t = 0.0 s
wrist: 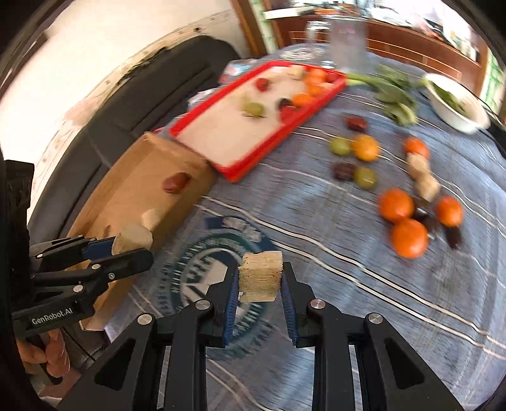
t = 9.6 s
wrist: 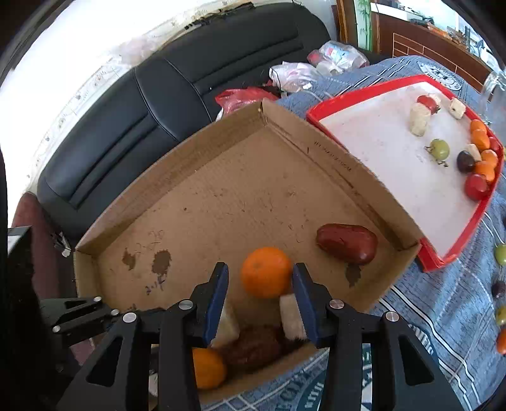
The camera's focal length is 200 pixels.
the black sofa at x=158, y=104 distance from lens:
24.2 in
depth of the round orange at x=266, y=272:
4.8 in
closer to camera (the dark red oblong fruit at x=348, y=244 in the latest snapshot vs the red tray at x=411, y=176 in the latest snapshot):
the dark red oblong fruit
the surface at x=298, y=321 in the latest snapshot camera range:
4.3 in
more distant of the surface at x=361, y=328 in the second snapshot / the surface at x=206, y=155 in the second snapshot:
the surface at x=206, y=155 in the second snapshot
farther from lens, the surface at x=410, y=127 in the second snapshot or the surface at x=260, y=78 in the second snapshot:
the surface at x=260, y=78 in the second snapshot
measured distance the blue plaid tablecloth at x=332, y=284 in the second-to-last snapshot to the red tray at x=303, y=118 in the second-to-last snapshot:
8.6 in
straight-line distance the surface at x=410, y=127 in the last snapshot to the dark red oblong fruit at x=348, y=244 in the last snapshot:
7.5 in
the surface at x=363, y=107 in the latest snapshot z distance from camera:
7.8 in
